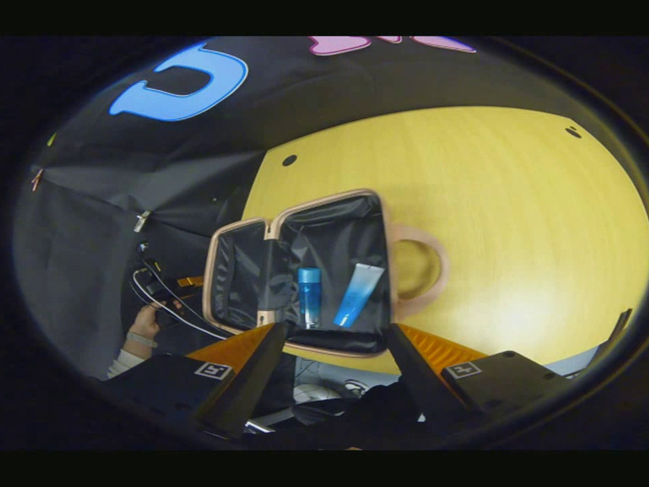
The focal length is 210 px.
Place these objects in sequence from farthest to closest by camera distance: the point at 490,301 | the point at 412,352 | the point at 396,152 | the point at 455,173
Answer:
the point at 396,152
the point at 455,173
the point at 490,301
the point at 412,352

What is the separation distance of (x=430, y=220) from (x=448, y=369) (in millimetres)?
299

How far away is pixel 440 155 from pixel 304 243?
0.366m

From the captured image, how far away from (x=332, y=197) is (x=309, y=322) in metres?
0.258

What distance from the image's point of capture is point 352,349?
0.849ft

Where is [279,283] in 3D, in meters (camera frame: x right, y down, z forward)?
(-0.084, 0.082, 0.371)

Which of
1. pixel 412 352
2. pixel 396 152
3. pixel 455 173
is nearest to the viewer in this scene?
pixel 412 352

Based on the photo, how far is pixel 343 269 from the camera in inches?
14.47

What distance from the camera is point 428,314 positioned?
0.858 ft

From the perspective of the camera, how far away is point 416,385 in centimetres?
6.9

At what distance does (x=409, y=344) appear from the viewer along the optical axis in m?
0.105

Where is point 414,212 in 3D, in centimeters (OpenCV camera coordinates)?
(15.8, -6.4, 33.2)

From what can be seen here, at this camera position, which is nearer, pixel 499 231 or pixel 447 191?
pixel 499 231

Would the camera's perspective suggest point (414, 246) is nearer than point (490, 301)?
No

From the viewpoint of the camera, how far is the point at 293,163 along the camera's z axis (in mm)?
575

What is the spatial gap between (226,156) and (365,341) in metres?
0.669

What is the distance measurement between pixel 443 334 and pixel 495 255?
16.3cm

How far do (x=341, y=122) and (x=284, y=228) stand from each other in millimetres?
433

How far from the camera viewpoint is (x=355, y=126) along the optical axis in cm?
48.9

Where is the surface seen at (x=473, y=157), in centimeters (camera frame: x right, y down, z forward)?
(30.2, -21.3, 28.7)

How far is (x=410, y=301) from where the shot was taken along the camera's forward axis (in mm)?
253

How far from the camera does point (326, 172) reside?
1.604ft

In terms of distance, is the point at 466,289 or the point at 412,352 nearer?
the point at 412,352
